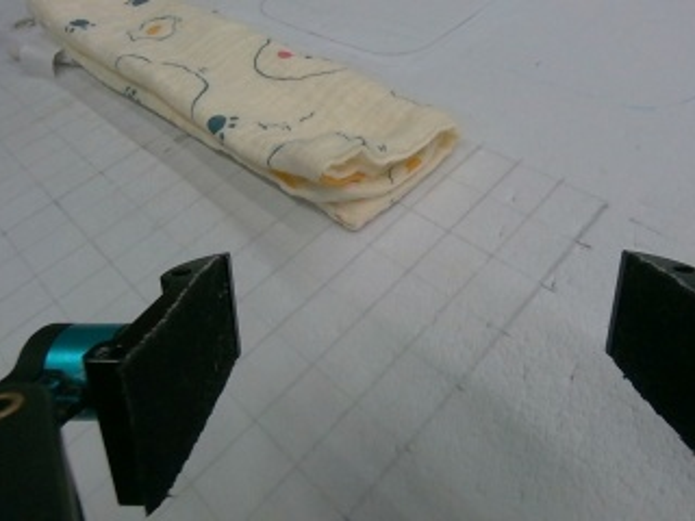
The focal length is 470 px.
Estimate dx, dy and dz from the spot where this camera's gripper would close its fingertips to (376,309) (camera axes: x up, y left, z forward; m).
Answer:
(-0.010, 0.005, 0.048)

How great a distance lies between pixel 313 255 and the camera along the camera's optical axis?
0.18 meters

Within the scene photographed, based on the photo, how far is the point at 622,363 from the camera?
9.3 centimetres

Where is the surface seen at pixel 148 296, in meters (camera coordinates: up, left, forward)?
(-0.013, 0.074, 0.179)

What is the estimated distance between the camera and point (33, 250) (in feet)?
0.68

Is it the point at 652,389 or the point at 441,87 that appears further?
the point at 441,87

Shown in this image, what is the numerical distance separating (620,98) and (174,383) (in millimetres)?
224

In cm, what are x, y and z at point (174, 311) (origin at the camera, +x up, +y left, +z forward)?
(-0.8, 2.8, 7.8)

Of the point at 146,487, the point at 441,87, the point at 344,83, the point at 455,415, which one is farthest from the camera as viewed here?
the point at 441,87

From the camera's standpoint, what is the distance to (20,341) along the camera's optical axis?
6.93 inches

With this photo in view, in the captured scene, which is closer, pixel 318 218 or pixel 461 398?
pixel 461 398

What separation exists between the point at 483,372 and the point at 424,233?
6.0cm

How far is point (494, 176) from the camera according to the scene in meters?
0.19

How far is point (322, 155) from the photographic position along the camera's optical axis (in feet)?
0.53

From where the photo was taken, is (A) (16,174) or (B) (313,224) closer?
(B) (313,224)

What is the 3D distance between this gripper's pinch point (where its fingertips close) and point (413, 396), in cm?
4.3

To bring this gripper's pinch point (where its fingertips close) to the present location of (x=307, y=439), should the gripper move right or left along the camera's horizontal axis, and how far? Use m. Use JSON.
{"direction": "left", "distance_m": 0.026}

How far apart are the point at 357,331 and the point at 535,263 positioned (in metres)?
0.07

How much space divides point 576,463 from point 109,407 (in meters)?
0.11

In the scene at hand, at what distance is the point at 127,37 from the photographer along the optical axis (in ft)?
0.89

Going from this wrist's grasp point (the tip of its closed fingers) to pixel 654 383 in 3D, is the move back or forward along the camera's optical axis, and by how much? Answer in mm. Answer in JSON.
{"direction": "back", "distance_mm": 28}

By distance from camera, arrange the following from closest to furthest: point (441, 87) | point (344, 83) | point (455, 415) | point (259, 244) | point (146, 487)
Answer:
point (146, 487) → point (455, 415) → point (259, 244) → point (344, 83) → point (441, 87)

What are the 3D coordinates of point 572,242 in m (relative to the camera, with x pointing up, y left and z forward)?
(0.007, -0.080, 0.164)

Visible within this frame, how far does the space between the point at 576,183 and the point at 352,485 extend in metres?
0.14

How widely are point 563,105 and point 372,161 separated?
4.24 inches

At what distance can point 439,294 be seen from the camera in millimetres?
160

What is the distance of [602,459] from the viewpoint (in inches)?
4.69
